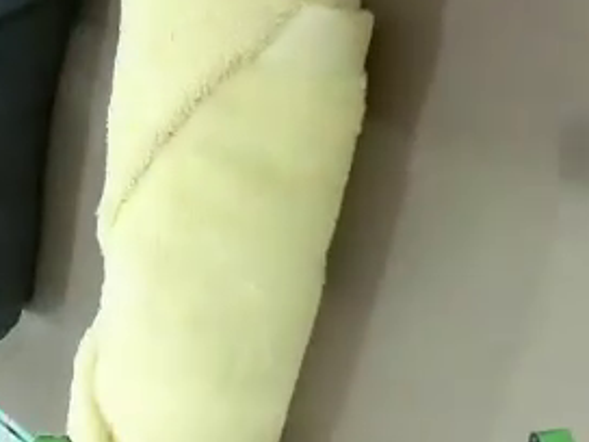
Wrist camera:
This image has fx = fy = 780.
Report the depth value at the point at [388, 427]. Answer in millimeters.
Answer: Somewhere near 273 millimeters.
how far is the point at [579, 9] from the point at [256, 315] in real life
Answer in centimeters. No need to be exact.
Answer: That's roughly 14 centimeters.
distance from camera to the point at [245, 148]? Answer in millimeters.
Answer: About 221 millimeters from the camera.
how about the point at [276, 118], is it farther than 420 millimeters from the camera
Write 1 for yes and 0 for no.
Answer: 0
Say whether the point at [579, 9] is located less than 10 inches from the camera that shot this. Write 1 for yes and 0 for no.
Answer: 1
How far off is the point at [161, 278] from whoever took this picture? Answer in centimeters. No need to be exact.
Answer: It's about 23 centimeters away.
